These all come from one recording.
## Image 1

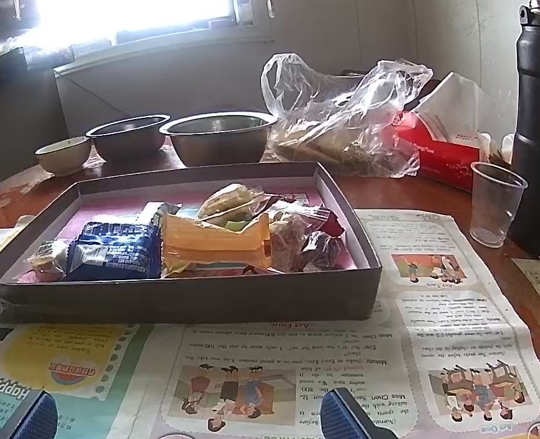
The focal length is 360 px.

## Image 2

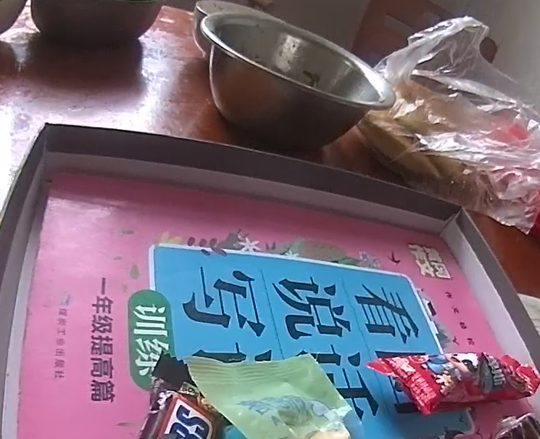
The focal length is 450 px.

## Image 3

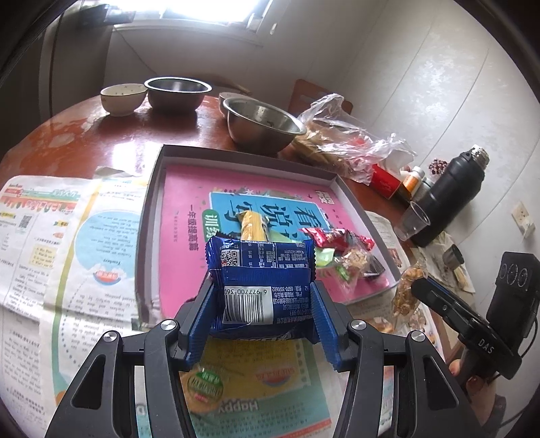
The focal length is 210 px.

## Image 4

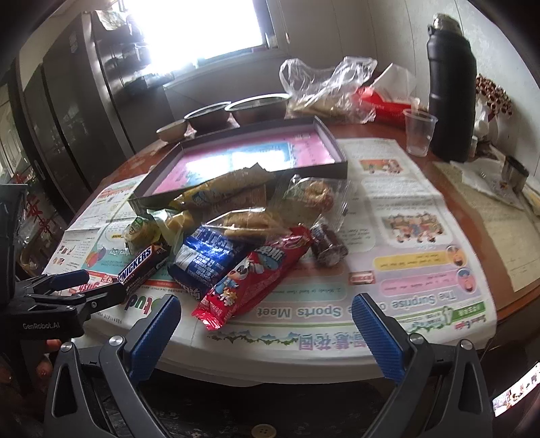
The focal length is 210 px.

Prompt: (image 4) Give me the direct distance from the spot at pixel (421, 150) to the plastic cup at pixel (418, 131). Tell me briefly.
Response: Best guess: 38 mm.

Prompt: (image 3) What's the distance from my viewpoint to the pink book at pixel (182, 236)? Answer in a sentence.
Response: That's 196 mm.

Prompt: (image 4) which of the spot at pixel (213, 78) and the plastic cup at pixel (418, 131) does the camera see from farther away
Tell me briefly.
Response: The spot at pixel (213, 78), by depth.

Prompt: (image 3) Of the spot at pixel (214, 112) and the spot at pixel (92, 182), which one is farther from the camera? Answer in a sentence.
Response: The farther one is the spot at pixel (214, 112).

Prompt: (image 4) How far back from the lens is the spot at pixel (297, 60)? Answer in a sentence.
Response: Its depth is about 341 mm.

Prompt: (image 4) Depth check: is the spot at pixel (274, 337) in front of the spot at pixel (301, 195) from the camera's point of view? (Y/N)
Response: Y

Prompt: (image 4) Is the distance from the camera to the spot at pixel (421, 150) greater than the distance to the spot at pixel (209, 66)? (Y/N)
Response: N

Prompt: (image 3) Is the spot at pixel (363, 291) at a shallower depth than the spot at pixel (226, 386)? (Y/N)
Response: N

